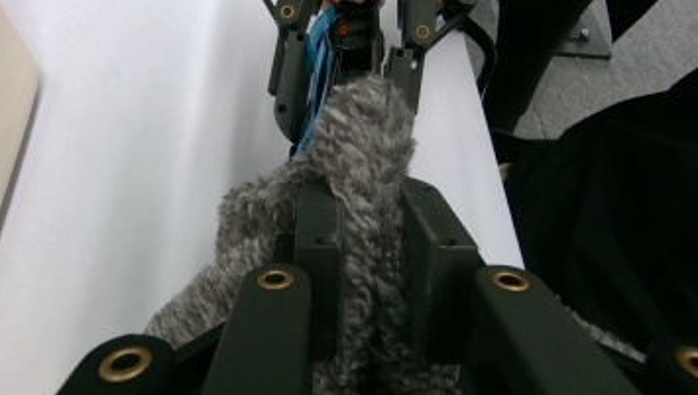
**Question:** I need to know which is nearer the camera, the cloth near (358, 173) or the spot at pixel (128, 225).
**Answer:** It looks like the cloth near (358, 173) is nearer.

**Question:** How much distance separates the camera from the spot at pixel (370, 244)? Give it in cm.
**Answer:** Maybe 9.2 centimeters.

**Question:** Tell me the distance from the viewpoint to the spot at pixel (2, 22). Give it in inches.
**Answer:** Its depth is about 8.9 inches.

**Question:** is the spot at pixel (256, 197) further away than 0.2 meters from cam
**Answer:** no

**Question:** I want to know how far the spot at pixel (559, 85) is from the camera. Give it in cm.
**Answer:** 124.5 centimeters from the camera.

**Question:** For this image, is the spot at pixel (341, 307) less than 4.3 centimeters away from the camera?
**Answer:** no

